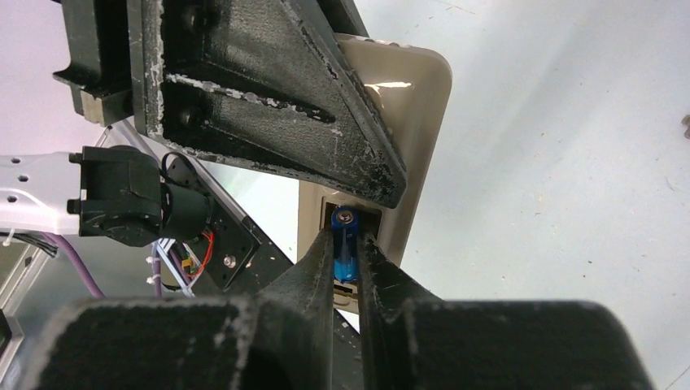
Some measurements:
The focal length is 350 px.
Prompt: How far must the arm move sideways so the gripper is aligned with the blue battery in cm? Return JSON. Count right as positive.
Response: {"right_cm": -0.1}

